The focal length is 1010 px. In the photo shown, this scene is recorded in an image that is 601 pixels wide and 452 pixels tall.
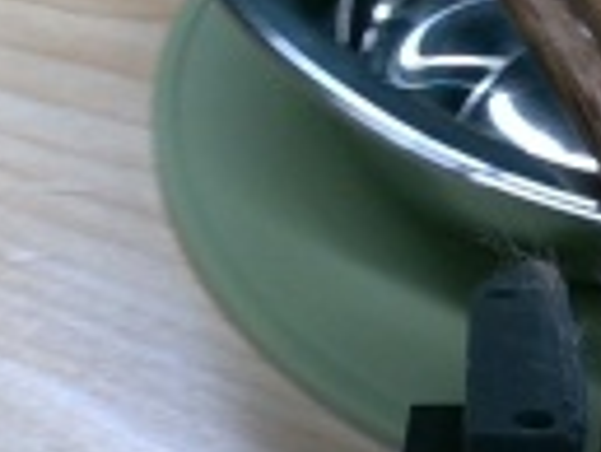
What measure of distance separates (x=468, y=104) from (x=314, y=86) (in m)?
0.06

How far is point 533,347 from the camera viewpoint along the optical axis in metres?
0.09

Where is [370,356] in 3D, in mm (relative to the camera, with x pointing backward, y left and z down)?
(-152, -11, 20)

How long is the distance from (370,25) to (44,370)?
3.16 inches

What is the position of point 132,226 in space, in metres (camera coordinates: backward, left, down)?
(-0.171, 0.026, 0.000)

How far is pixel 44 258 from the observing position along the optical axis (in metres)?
0.17

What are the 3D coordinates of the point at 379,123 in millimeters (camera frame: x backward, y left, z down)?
(-115, -9, -11)

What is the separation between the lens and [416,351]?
0.15 meters

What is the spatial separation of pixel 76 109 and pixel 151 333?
0.162 ft

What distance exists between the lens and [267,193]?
0.17m

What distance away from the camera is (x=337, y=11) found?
176 mm

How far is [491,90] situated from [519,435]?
10.8 cm

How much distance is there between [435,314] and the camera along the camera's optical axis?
156mm

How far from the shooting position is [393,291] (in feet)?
0.52

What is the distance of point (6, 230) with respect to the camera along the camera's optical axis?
0.17m

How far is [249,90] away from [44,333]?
0.187 feet

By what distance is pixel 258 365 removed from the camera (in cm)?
15.5
